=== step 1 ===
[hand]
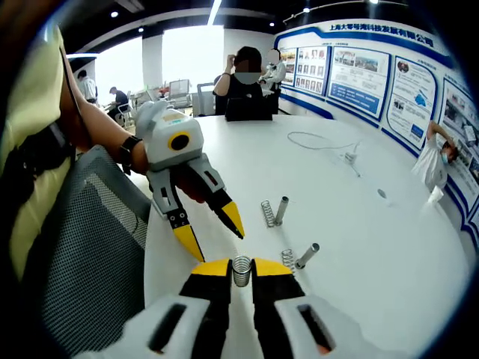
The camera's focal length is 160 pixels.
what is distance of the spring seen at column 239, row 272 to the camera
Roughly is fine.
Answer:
0.1 metres
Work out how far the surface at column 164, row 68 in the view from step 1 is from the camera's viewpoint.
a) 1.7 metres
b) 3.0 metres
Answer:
b) 3.0 metres
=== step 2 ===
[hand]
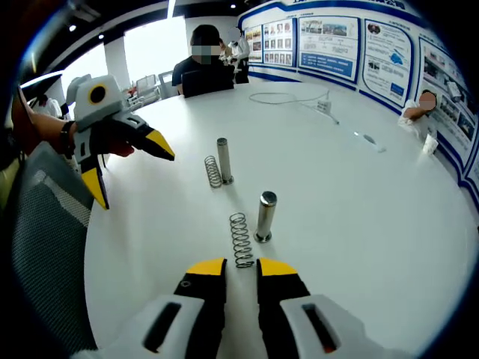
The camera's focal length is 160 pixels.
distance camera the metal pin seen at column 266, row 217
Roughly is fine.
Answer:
0.1 metres
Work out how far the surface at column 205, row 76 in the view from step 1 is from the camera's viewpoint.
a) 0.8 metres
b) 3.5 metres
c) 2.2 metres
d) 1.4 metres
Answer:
b) 3.5 metres
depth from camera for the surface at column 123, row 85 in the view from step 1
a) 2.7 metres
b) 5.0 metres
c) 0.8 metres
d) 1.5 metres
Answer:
a) 2.7 metres
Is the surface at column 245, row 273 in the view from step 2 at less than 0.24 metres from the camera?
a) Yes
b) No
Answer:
a) Yes
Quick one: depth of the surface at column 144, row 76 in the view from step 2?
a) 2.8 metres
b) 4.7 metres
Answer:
a) 2.8 metres
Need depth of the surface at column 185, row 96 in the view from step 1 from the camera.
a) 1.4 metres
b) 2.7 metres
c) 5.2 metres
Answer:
b) 2.7 metres
